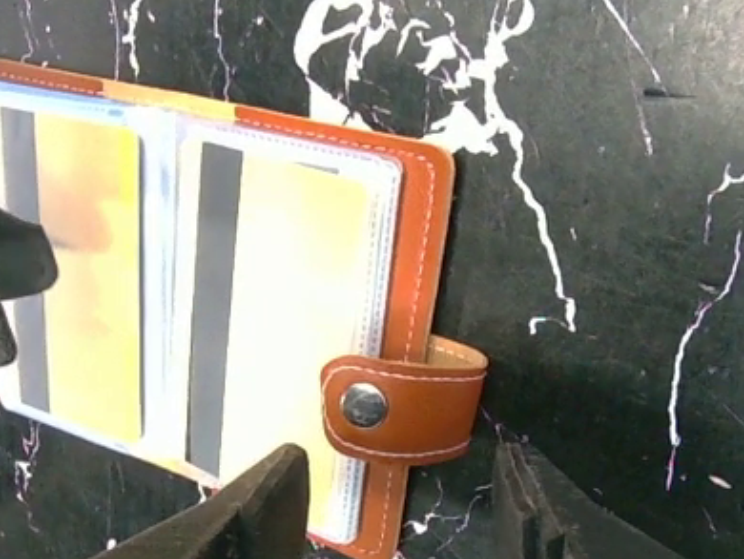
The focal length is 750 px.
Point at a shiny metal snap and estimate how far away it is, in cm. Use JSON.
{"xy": [365, 405], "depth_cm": 15.9}
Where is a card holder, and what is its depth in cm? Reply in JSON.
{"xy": [237, 308], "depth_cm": 18.2}
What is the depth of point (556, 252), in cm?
15.5
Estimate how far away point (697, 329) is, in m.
0.147
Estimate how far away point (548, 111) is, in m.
0.148
